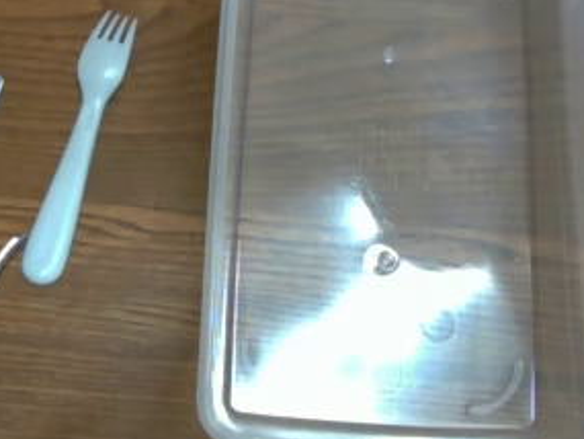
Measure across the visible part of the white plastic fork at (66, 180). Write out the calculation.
Real size ≈ 15.9 cm
Edges: (35, 284), (118, 15)
Apparent size = √((118 − 35)² + (284 − 15)²) = 282 px
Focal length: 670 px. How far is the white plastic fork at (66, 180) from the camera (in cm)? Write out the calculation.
Distance from the camera = focal length × real size ÷ apparent size = 670 × 15.9 ÷ 282 = 37.8 cm
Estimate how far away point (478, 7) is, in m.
0.39
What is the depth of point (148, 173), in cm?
35.9
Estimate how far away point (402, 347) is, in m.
0.35
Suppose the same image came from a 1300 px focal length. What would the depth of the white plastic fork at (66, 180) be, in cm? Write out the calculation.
Distance from the camera = focal length × real size ÷ apparent size = 1300 × 15.9 ÷ 282 = 73.3 cm
